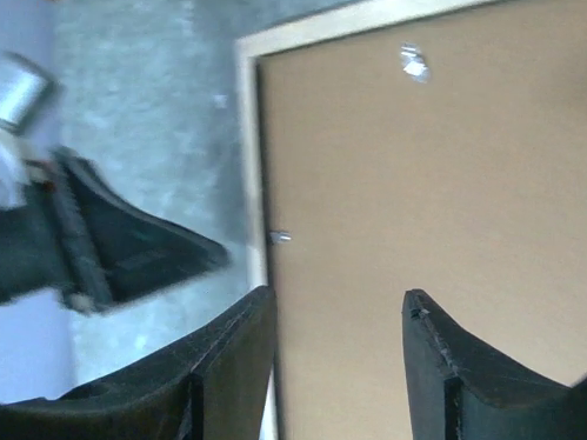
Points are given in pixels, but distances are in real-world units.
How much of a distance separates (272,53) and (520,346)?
24.3 centimetres

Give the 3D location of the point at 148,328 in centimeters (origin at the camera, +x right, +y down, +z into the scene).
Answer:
(-14.8, 11.3, 54.7)

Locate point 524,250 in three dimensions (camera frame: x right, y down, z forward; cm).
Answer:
(11.3, 1.5, 23.8)

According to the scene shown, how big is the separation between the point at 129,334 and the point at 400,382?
0.37 metres

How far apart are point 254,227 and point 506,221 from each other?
0.20m

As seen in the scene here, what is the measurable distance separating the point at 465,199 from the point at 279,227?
5.98 inches

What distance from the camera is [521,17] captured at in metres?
0.23

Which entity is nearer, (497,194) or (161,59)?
(497,194)

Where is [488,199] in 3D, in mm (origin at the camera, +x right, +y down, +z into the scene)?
(99, -11, 249)

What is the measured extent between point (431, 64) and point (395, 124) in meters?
0.04

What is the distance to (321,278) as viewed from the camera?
34.7 cm

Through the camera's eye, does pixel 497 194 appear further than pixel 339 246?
No

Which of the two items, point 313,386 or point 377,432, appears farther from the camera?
point 313,386

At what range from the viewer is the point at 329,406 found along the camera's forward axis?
0.35 metres

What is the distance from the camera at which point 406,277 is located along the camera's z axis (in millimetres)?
293

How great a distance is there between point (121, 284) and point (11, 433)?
29.8 cm

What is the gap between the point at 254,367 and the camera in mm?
123

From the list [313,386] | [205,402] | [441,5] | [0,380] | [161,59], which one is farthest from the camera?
[0,380]

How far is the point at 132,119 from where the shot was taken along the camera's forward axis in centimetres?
51.4

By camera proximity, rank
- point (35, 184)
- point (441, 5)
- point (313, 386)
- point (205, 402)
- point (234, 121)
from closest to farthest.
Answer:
point (205, 402)
point (441, 5)
point (35, 184)
point (313, 386)
point (234, 121)

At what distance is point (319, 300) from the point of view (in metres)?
0.35

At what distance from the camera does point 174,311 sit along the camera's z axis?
1.641ft

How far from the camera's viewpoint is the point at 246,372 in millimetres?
113
